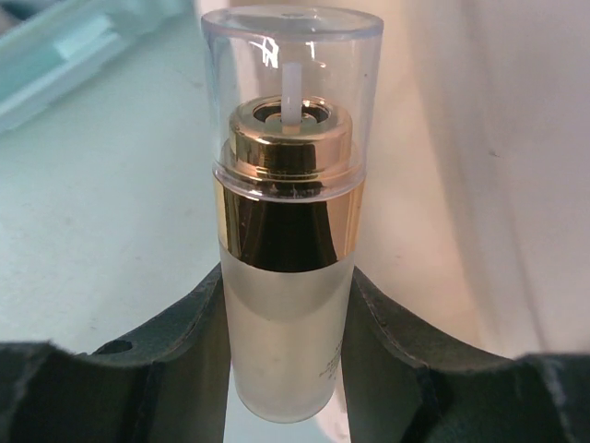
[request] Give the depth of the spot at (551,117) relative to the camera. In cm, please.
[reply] about 18.0 cm
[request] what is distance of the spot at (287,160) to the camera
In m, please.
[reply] about 0.080 m
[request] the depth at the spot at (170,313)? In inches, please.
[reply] about 3.6 in
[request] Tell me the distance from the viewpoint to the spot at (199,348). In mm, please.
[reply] about 75 mm
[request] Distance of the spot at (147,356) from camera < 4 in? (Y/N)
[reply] Y
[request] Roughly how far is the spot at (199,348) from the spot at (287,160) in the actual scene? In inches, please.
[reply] about 1.6 in
